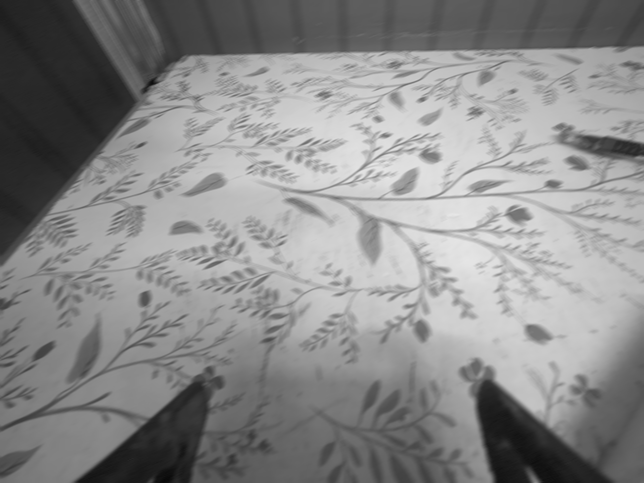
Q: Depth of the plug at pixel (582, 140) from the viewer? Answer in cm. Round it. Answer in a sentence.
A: Its depth is about 19 cm.
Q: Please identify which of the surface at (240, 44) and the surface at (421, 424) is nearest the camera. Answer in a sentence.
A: The surface at (421, 424) sits closer.
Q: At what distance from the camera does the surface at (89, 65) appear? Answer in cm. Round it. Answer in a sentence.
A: The surface at (89, 65) sits about 33 cm away.
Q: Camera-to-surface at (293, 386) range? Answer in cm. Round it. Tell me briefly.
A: 13 cm, roughly.
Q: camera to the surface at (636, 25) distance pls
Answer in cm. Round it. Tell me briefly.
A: Maybe 29 cm.
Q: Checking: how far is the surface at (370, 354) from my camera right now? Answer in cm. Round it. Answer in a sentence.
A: The camera is 13 cm from the surface at (370, 354).
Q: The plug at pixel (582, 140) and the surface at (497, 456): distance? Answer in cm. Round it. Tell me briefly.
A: 22 cm or so.
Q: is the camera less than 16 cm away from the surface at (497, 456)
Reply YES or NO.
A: YES
